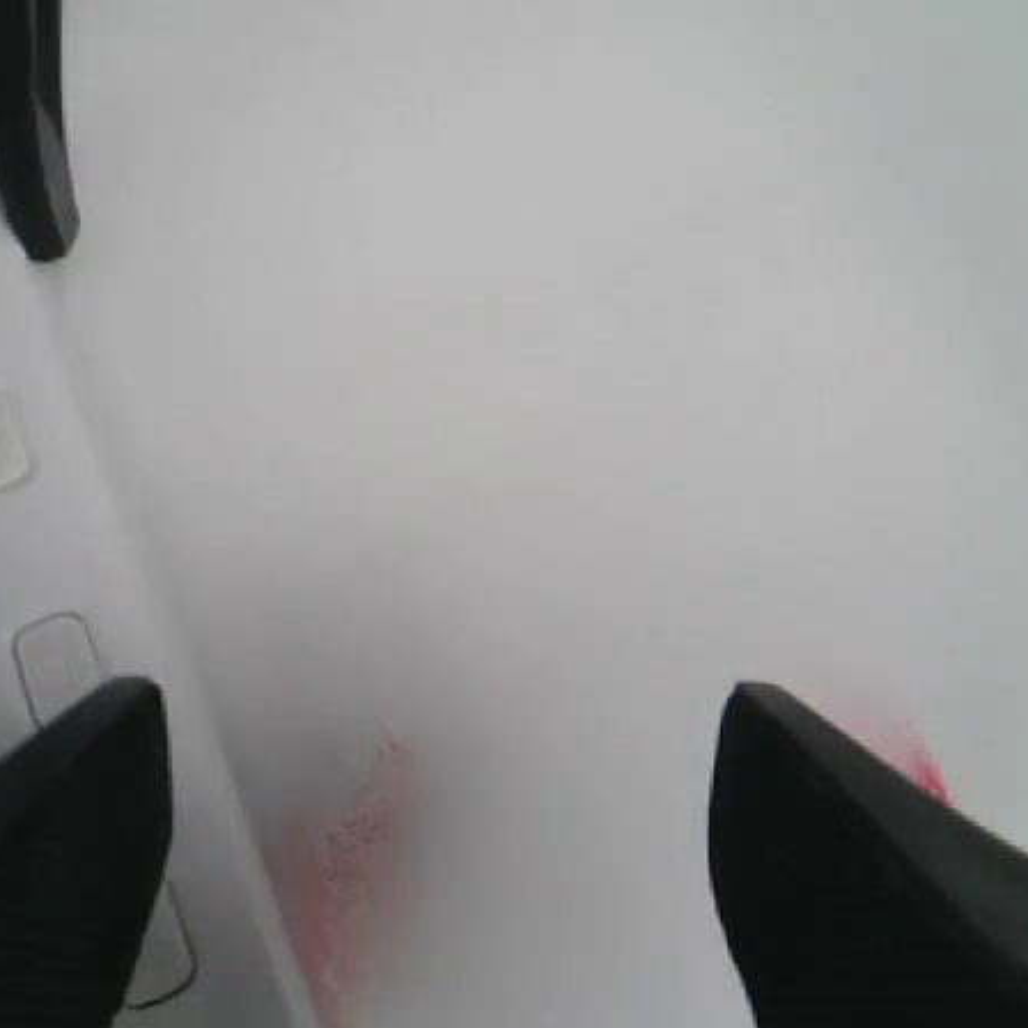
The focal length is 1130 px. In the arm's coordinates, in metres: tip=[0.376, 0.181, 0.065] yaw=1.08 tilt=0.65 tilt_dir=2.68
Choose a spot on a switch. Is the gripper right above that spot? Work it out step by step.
Switch: pixel (58, 666)
Spot straight below the gripper: (435, 832)
Error right in the image ≈ -0.060 m
Error up in the image ≈ 0.023 m
Image right, in the arm's axes = (cos(yaw), sin(yaw)) = (cos(1.08), sin(1.08)) = (0.471, 0.882)
Image up, in the arm's axes = (-sin(yaw), cos(yaw)) = (-0.882, 0.471)
Move = error right × image right + error up × image up = -0.060 × (0.471, 0.882) + 0.023 × (-0.882, 0.471) = (-0.049, -0.042) m
New position = tip + move = (0.376, 0.181) + (-0.049, -0.042) = (0.327, 0.139) m
Length of the move = √((-0.049)² + (-0.042)²) = 0.065 m
Lined up (within 0.02 m)? 0.065 ≥ 0.02, so no
